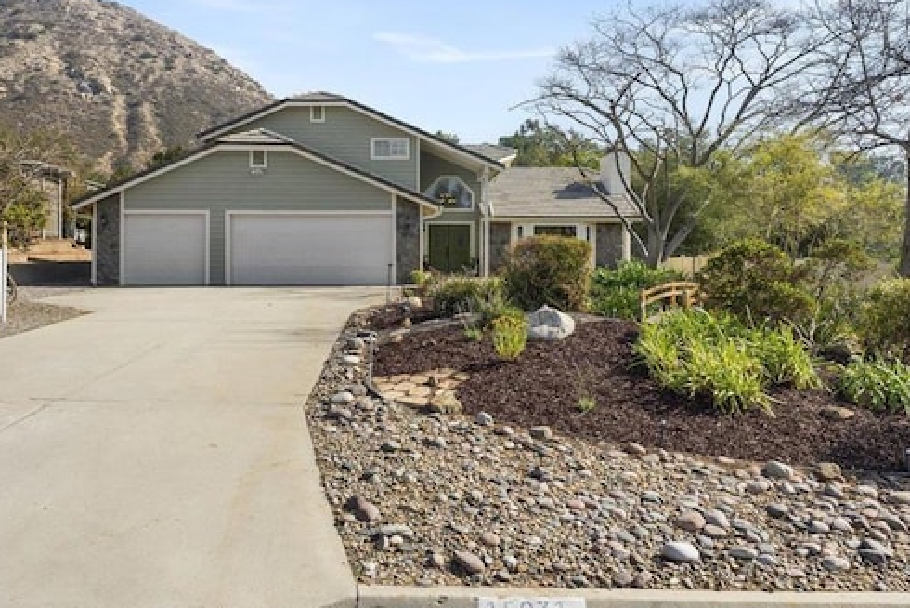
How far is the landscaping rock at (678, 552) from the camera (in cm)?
376.4
